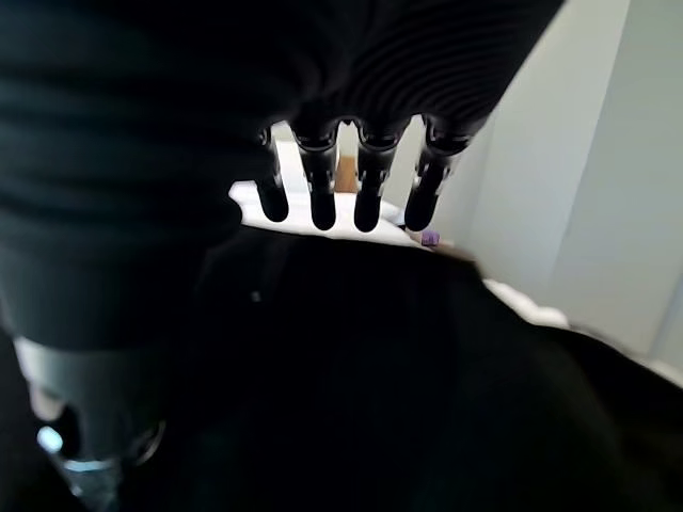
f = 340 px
**Question:** What's the camera depth reading for the surface at (491, 44) (centimetres)?
**Answer:** approx. 6.8 centimeters

**Question:** Would the surface at (111, 372) be farther from the viewpoint than the surface at (20, 21)? (yes/no)
**Answer:** yes

**Question:** Nearer to camera: the surface at (274, 181), or the surface at (101, 191)?
**Answer:** the surface at (101, 191)

